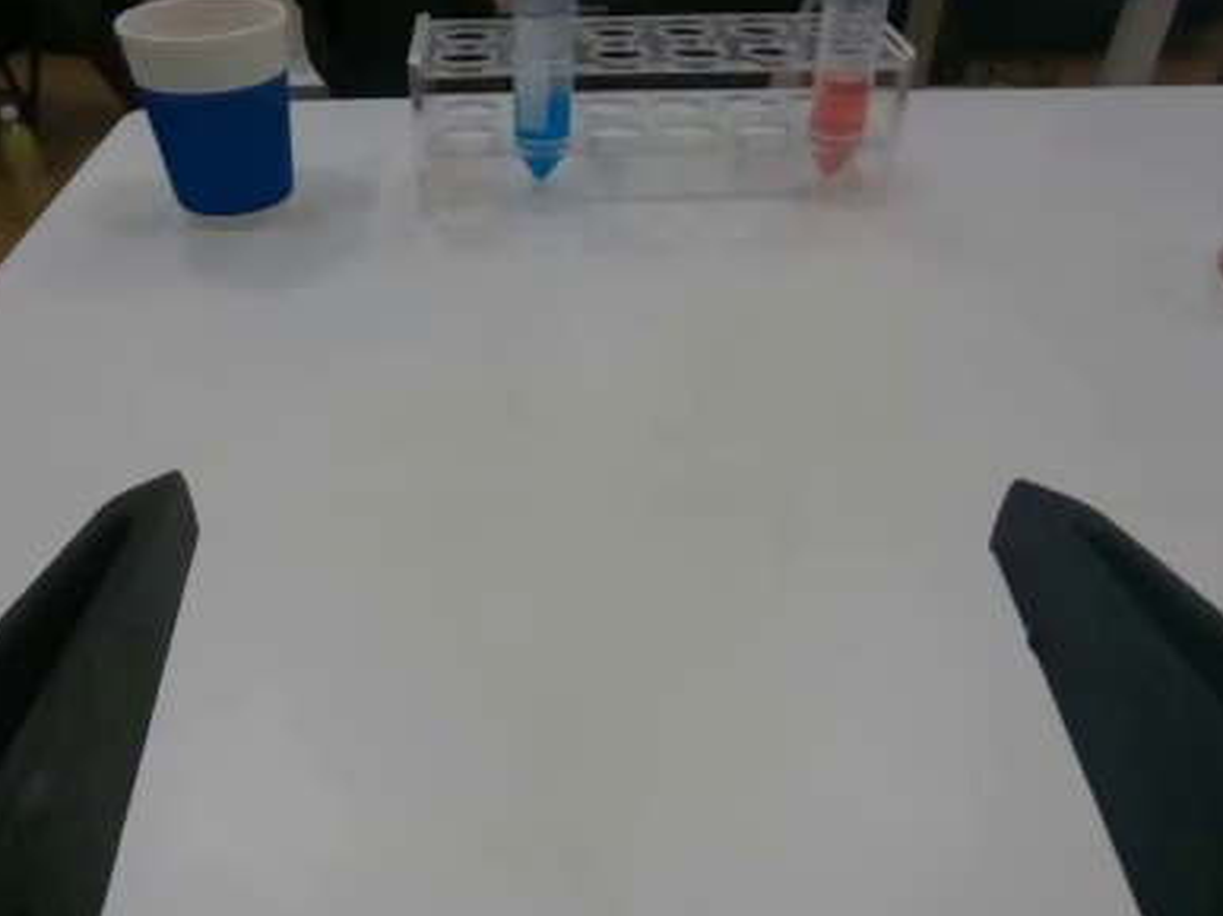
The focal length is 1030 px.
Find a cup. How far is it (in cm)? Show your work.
Pixel: (204, 42)
Endpoints: (147, 109), (286, 103)
Size in pixels = sqrt((286 - 147)**2 + (109 - 103)**2) = 139 px
Real size ~ 6.3 cm
Distance = focal length * real size / size in pixels = 1030 * 6.3 / 139 = 46.7 cm
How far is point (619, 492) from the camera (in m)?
0.349
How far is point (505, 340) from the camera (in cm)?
42.2
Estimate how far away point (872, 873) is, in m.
0.243
